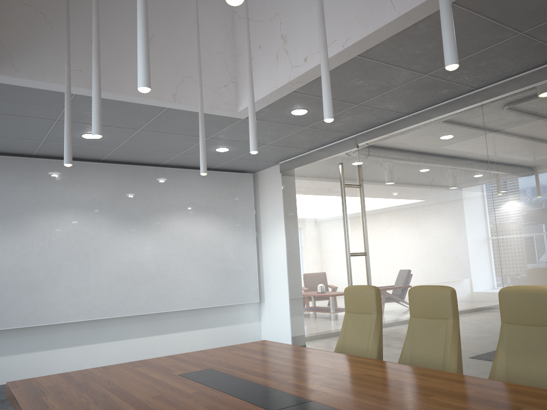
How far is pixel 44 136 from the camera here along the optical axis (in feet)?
20.6

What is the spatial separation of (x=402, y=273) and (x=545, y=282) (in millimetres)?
1832

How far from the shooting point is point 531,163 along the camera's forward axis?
4938 millimetres

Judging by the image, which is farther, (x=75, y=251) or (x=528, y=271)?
(x=75, y=251)

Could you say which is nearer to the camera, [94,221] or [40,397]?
[40,397]

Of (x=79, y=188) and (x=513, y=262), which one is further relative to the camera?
(x=79, y=188)

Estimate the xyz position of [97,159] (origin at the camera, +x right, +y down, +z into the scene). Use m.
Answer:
(-2.84, -0.74, 7.64)

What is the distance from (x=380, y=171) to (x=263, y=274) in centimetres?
349

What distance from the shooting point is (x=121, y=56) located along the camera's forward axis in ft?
16.3

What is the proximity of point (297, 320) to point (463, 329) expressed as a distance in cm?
322

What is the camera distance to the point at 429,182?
5990 mm

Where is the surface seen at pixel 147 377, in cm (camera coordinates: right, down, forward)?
(-91, 124, 342)

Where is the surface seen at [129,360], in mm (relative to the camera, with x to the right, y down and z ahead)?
(-2343, 2516, 7680)

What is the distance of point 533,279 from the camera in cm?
490

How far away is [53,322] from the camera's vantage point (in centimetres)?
695

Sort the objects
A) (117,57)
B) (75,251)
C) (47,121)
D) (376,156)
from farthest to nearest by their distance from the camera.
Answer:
1. (75,251)
2. (376,156)
3. (47,121)
4. (117,57)

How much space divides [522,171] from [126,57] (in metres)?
4.35

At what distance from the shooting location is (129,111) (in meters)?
5.47

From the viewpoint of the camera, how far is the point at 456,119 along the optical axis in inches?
224

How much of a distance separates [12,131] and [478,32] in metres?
5.42

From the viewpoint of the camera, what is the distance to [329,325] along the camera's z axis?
7475 mm

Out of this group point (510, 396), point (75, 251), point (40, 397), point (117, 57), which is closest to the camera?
point (510, 396)

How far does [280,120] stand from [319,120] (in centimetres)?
52
